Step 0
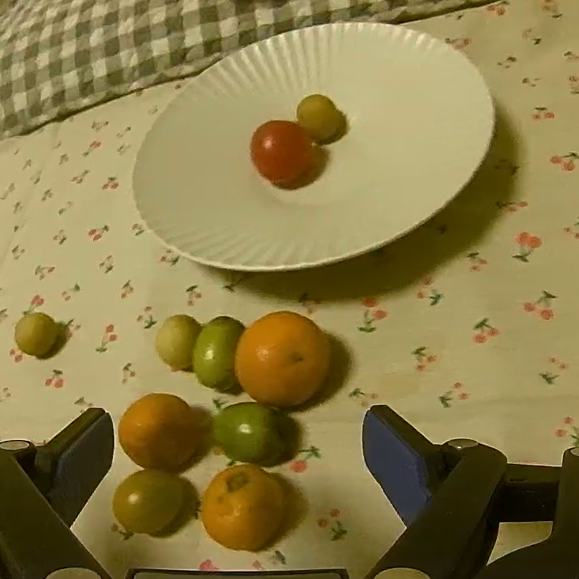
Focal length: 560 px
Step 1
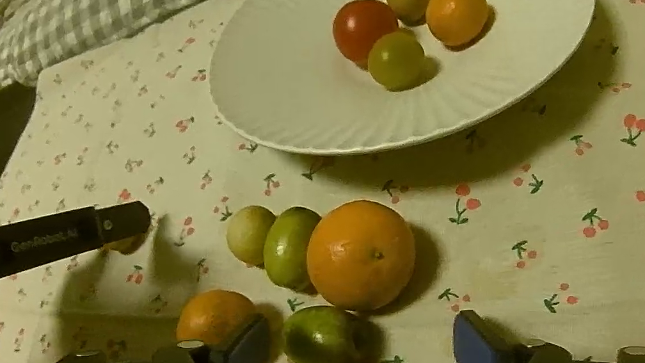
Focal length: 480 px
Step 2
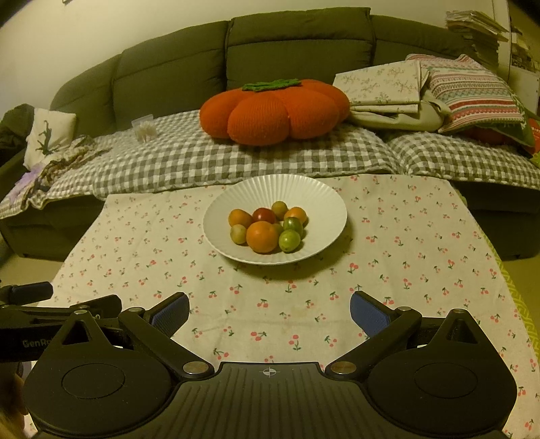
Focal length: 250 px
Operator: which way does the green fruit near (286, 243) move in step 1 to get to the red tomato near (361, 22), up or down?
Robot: Up
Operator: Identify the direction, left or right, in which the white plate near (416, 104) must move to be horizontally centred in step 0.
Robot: Left
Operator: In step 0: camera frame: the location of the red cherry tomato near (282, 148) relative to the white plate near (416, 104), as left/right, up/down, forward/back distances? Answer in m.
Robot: Left: 0.081 m, down: 0.030 m and forward: 0.002 m
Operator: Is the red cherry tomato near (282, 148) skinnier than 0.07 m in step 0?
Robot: Yes
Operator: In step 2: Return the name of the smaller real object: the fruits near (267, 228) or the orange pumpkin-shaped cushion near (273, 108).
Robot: The fruits
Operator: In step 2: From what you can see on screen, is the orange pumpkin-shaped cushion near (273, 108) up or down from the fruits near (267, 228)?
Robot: Up
